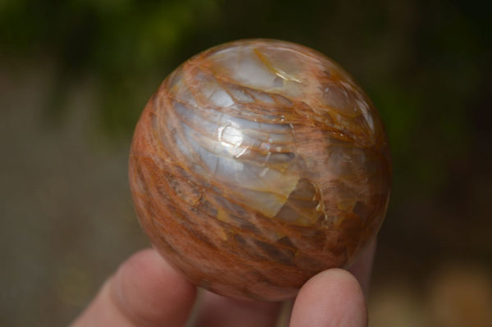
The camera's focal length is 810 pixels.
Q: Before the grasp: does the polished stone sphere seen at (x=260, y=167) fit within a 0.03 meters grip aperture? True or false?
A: False
